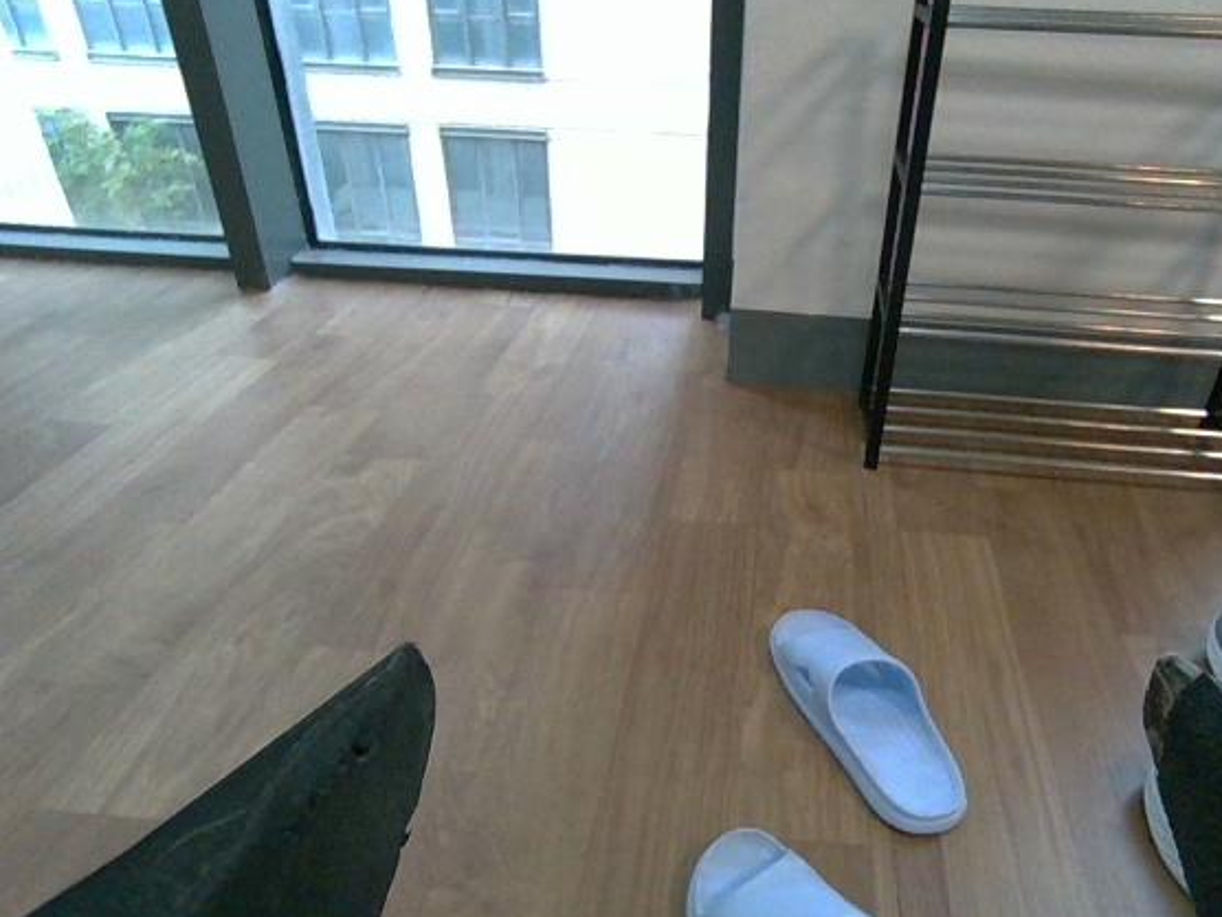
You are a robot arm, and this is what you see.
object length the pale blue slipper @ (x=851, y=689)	22.4 centimeters
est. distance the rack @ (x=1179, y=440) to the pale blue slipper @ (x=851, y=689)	70.3 centimeters
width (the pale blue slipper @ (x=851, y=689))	9.1 centimeters
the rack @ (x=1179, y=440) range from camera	116.6 centimeters
